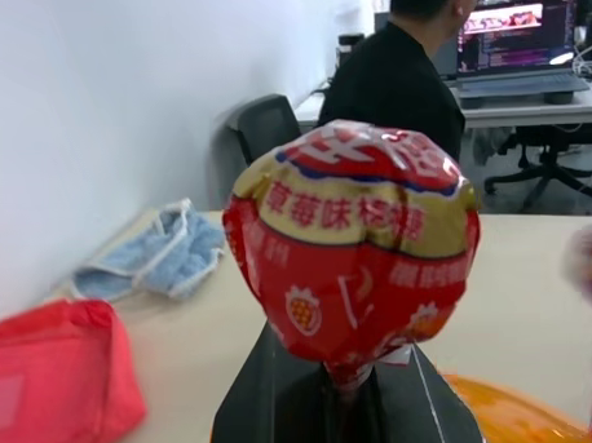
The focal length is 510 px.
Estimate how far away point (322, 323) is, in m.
0.061
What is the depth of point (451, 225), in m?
0.060
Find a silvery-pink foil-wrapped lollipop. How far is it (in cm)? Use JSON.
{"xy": [350, 222], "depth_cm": 5.8}
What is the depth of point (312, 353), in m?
0.063
